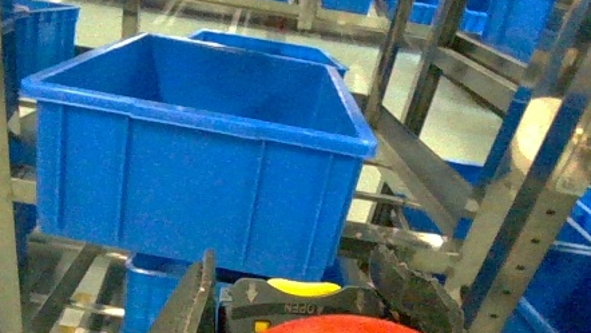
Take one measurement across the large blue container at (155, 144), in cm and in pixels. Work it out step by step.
True size ~ 32.7 cm
Edge pixels: (38, 122), (355, 182)
Size in pixels = sqrt((355 - 38)**2 + (182 - 122)**2) = 323 px
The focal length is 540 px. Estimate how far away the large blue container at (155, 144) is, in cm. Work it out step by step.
Distance = focal length * true size / size in pixels = 540 * 32.7 / 323 = 54.7 cm
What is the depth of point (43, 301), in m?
1.048
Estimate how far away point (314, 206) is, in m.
0.554
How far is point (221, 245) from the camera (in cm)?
57.9
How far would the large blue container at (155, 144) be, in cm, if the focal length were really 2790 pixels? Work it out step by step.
Distance = focal length * true size / size in pixels = 2790 * 32.7 / 323 = 282.5 cm
